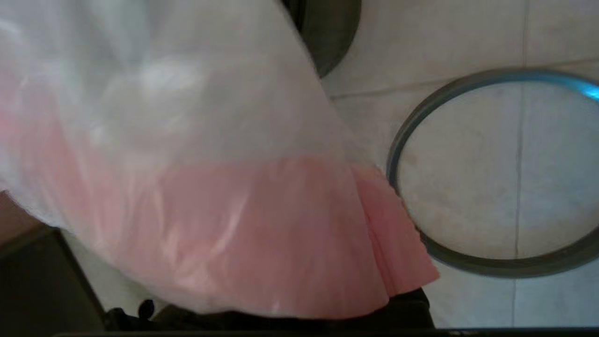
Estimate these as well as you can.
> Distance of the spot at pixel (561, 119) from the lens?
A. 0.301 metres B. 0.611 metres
A
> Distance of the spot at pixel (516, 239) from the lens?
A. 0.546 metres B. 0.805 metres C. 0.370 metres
C
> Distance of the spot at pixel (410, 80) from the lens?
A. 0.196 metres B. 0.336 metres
B
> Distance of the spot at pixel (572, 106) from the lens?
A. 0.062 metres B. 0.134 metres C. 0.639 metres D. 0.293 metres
D
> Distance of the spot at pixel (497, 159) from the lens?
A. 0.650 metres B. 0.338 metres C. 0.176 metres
B
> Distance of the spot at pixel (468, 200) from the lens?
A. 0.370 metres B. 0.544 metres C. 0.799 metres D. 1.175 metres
A
